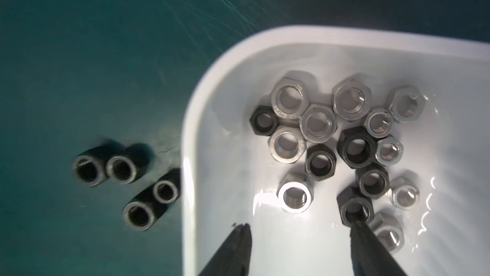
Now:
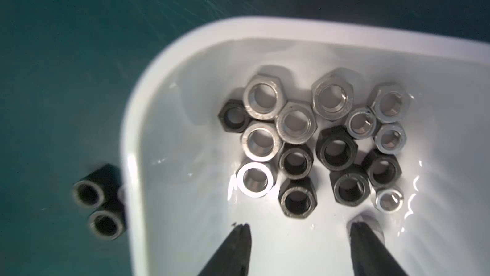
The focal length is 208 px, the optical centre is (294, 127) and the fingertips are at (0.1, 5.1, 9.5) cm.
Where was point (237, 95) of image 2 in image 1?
[266, 100]
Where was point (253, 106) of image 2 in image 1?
[279, 106]
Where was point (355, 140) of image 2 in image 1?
[374, 138]
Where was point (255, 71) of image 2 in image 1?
[282, 75]
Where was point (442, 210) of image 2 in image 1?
[459, 207]
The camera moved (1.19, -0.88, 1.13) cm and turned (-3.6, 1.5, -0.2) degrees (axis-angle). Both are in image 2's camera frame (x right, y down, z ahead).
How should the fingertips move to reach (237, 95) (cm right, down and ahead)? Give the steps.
Same point in image 1: (266, 100)
Lens distortion: small
With the camera's turn undone = (266, 100) rotated by (3.6, -1.5, 0.2) degrees = (260, 86)
Parallax in x = 260 − 237 = 23 px
Pixels from centre = 260 − 294 = -34 px
Depth = (focal length × move right − pixels from centre × move ahead) / parallax = (208 × 1.19 − (-34) × 1.13) / 23 = (247.52 − (-38.42)) / 23 = 285.94 / 23 = 12.4 cm
Right of the camera = (x − centre x) × depth / focal length = (237 − 294) × 12.4 / 208 = -3.4 cm
Down from the camera = (y − centre y) × depth / focal length = (95 − 127) × 12.4 / 208 = -1.9 cm
Offset = (right, down, depth) − fingertips = (-3.4, -1.9, 12.4) − (0.1, 5.1, 9.5) = (-3.5, -7.0, 2.9) cm
Between the fingers? no
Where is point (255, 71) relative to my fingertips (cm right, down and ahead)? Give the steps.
Same point in image 1: (282, 75)
Lens distortion: small
With the camera's turn undone = (282, 75) rotated by (3.6, -1.5, 0.2) degrees = (276, 61)
Parallax in x = 276 − 255 = 21 px
Pixels from centre = 276 − 294 = -18 px
Depth = (focal length × move right − pixels from centre × move ahead) / parallax = (208 × 1.19 − (-18) × 1.13) / 21 = (247.52 − (-20.34)) / 21 = 267.86 / 21 = 12.8 cm
Right of the camera ≈ -2.4 cm
Down from the camera ≈ -3.2 cm
Offset = (right, down, depth) − fingertips = (-2.4, -3.2, 12.8) − (0.1, 5.1, 9.5) = (-2.5, -8.3, 3.3) cm
Between the fingers? no
